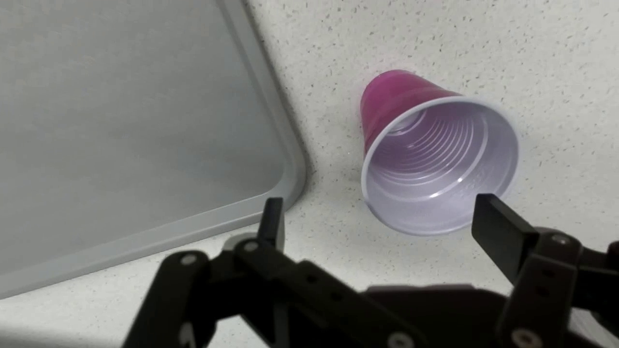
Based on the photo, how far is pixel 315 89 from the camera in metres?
0.294

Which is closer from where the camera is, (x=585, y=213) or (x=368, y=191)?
(x=368, y=191)

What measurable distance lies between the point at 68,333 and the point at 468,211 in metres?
0.491

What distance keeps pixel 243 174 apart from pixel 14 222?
23.3cm

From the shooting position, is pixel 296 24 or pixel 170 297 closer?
pixel 170 297

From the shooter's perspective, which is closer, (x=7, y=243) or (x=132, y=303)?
(x=7, y=243)

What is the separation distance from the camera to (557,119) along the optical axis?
319 millimetres

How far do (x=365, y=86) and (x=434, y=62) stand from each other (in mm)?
58

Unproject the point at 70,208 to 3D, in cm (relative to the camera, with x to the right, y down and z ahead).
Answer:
(-23.3, 3.7, 34.1)

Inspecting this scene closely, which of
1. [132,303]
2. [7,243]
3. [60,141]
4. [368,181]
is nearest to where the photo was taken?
[368,181]

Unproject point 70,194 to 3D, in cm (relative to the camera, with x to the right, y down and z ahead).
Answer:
(-22.8, 2.3, 33.3)

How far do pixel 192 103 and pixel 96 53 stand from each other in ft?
0.251

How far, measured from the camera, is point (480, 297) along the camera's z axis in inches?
3.55

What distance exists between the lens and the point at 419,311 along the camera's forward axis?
0.282ft

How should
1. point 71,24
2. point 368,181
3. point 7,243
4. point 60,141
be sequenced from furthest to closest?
point 7,243 → point 60,141 → point 71,24 → point 368,181

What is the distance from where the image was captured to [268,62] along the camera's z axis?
0.281 meters

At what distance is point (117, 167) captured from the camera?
12.59 inches

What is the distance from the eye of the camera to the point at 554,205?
0.372 m

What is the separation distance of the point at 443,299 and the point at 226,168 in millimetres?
265

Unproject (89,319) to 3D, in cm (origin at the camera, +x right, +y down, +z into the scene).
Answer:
(-27.2, 18.3, 43.0)

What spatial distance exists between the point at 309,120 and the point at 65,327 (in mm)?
405

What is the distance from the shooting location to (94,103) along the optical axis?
0.288 m

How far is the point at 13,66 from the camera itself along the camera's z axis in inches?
10.63
